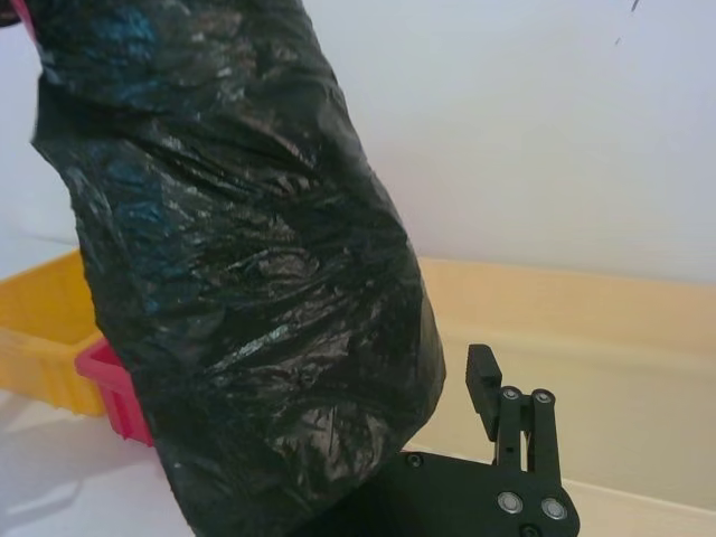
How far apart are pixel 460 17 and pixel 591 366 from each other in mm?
341

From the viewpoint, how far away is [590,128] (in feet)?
1.325

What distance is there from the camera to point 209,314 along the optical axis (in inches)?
2.76

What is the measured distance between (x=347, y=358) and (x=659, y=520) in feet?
0.652

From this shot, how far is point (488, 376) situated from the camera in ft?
0.512

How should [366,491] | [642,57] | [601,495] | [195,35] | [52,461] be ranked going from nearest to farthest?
[195,35], [366,491], [601,495], [52,461], [642,57]

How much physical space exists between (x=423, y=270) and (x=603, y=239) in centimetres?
18.2

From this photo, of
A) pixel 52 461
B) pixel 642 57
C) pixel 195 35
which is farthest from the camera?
pixel 642 57

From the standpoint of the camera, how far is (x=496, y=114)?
425 millimetres

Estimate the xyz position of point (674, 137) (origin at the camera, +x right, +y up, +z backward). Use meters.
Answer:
(0.278, 0.117, -0.385)

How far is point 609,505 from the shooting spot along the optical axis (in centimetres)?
19.9

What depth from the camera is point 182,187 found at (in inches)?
2.57

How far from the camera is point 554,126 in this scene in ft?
1.355

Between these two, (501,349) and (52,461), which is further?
(501,349)

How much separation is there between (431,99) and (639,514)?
37.5 centimetres

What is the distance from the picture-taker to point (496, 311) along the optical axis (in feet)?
1.428

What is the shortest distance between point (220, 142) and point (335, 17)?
0.437m

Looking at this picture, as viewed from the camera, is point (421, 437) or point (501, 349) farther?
point (501, 349)

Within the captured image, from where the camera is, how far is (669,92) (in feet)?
1.227

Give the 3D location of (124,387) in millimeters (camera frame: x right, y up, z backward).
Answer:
(-152, -77, -283)

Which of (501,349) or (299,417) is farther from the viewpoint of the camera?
(501,349)

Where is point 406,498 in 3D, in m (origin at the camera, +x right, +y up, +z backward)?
(0.011, -0.055, -0.105)

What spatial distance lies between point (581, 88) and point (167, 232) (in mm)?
430
